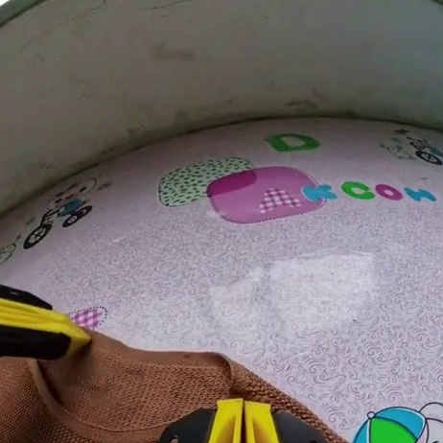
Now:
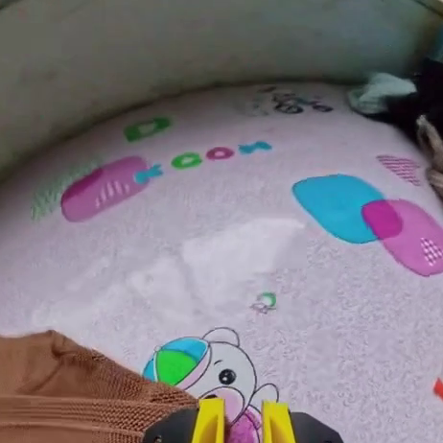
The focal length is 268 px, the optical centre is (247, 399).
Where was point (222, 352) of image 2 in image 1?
[439, 432]
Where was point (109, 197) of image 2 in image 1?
[277, 206]
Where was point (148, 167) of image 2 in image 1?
[316, 185]
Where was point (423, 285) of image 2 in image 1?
out of view
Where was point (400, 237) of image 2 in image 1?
out of view
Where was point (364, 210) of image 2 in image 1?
out of view
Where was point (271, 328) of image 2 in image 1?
out of view
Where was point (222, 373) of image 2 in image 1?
out of view
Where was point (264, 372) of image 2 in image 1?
out of view
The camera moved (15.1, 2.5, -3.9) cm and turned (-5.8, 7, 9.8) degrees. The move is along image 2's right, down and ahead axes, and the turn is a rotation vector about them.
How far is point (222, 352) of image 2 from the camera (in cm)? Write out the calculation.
Match in image 1: (439, 432)
Lens distortion: too large to triangulate
Depth by eye ≈ 23.8 cm
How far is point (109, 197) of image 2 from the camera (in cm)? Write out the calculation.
Match in image 1: (277, 206)
Lens distortion: too large to triangulate
Depth by eye ≈ 28.2 cm
